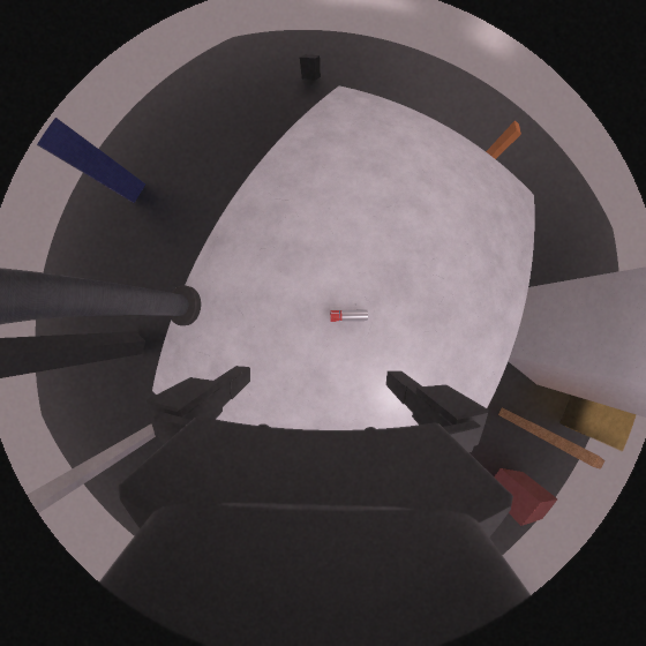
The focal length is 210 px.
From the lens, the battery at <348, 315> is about 38.8 centimetres away.
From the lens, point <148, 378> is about 106.3 centimetres away.
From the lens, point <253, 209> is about 41.2 centimetres away.
